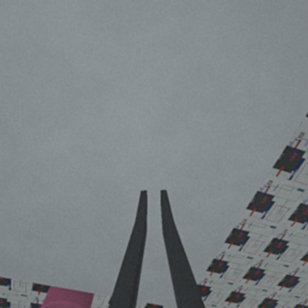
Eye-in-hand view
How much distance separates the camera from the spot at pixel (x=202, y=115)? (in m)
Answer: 0.226 m.
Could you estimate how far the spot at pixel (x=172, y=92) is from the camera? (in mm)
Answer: 215 mm.
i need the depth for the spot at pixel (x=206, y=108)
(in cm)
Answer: 22.3 cm.
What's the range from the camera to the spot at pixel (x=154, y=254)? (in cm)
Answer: 32.0 cm.
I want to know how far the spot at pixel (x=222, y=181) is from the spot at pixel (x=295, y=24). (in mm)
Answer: 186 mm.
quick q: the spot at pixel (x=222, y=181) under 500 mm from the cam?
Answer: Yes.
